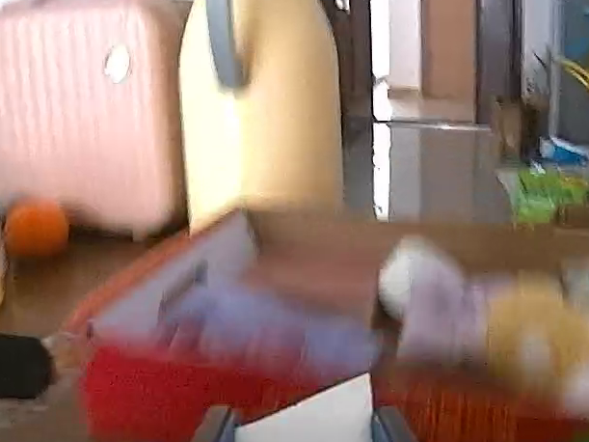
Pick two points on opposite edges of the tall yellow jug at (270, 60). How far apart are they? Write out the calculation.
Physical size ≈ 13.3 cm
Endpoints: (180, 66), (336, 56)
Apparent size = √((336 − 180)² + (66 − 56)²) = 156 px
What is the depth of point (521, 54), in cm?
450.7
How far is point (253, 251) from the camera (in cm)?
56.6
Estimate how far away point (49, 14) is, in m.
0.648
